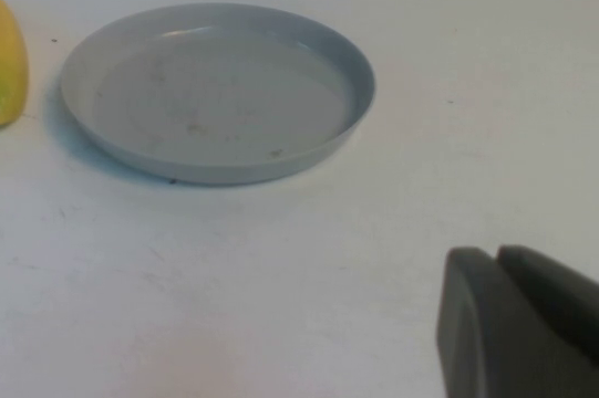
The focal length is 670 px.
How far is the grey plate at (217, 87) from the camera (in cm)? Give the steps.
Physical size: about 18.8 cm
Opposite edges: (61, 94), (373, 94)
Size in the image = 373 - 61 = 312 px
Distance = focal length * physical size / size in the image = 670 * 18.8 / 312 = 40.4 cm
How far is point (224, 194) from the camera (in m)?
0.359
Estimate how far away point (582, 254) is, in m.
0.332
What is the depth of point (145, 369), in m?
0.272
